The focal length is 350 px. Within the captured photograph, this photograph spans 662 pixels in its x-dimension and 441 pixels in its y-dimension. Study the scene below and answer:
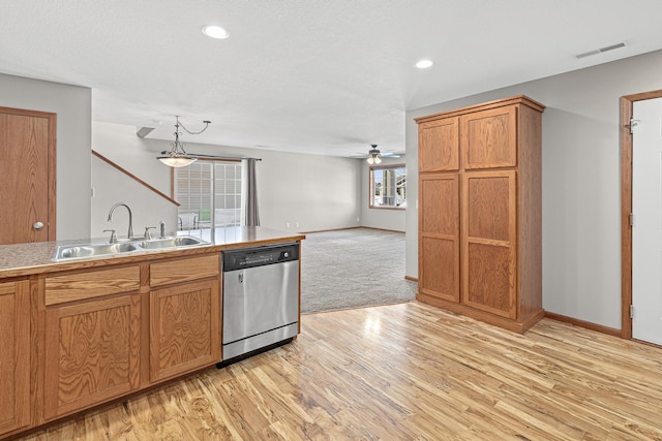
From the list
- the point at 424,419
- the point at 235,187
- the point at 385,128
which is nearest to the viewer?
the point at 424,419

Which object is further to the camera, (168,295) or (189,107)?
(189,107)

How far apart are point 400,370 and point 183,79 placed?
3341 mm

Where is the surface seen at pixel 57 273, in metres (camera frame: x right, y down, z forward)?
(-1.36, 0.26, 1.72)

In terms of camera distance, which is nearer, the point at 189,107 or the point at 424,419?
the point at 424,419

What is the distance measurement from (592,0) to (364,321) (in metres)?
2.91

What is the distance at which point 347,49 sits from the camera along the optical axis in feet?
8.94

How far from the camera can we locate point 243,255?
241 cm

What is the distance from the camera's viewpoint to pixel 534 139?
3.30 m

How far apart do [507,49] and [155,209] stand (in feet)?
17.2

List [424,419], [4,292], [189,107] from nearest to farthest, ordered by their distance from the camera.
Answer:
[4,292], [424,419], [189,107]

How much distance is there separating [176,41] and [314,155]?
7.93 m

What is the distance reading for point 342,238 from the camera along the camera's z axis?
30.6ft

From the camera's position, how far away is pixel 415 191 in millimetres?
4668

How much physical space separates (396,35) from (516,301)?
2.46 metres

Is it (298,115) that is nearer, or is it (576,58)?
(576,58)

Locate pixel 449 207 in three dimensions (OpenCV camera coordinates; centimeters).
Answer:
(125, -14, 365)

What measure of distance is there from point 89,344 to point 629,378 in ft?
11.0

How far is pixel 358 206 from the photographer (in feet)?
38.8

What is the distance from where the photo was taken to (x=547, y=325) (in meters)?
3.26

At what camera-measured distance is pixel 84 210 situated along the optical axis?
3779mm

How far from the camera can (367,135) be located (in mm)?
6910

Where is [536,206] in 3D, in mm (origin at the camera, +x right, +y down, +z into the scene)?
(2005, -141, 3373)
